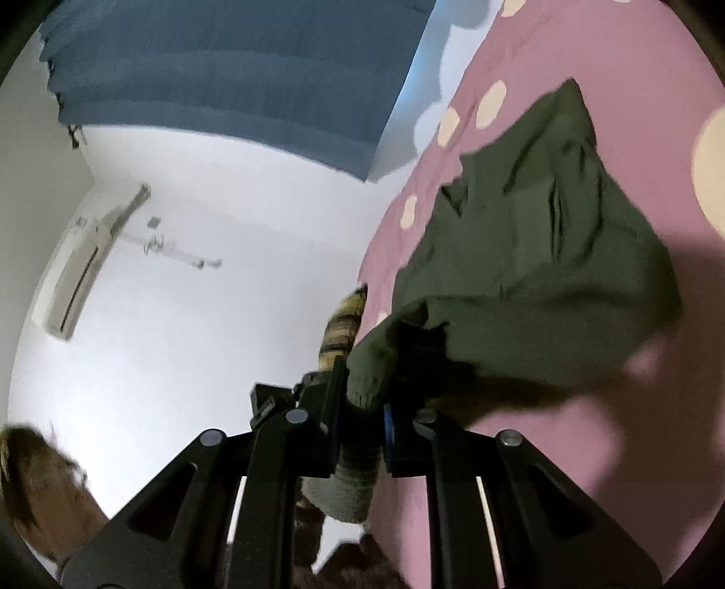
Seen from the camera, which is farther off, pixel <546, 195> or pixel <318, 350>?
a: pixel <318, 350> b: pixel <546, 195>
a
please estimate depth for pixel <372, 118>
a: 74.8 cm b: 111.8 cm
a
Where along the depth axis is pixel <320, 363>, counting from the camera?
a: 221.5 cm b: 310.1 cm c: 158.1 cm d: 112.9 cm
d
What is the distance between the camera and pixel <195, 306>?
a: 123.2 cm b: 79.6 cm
a
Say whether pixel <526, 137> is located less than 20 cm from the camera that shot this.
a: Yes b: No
b
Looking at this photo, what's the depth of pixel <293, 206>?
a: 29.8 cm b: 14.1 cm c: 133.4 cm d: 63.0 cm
c
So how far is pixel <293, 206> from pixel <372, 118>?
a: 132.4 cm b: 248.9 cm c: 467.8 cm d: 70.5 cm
d
